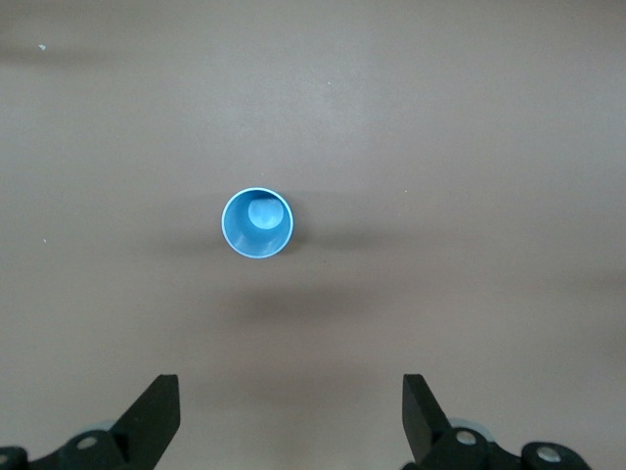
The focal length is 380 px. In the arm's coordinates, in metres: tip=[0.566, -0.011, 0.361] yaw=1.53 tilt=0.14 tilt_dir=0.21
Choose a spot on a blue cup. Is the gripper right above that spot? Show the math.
Blue cup: at (257, 217)
Going straight down, the gripper lands at: (299, 225)
Gap right in the picture ≈ -0.057 m
Gap up in the picture ≈ 0.012 m
Picture right, in the arm's axes = (cos(yaw), sin(yaw)) = (cos(1.53), sin(1.53)) = (0.041, 0.999)
Picture up, in the arm's axes = (-sin(yaw), cos(yaw)) = (-0.999, 0.041)
Move = gap right · picture right + gap up · picture up = -0.057 · (0.041, 0.999) + 0.012 · (-0.999, 0.041) = (-0.014, -0.056) m
Target = tip + move = (0.566, -0.011) + (-0.014, -0.056) = (0.552, -0.067) m
Distance to move = √((-0.014)² + (-0.056)²) = 0.058 m
Lined up (within 0.02 m)? 0.058 ≥ 0.02, so no
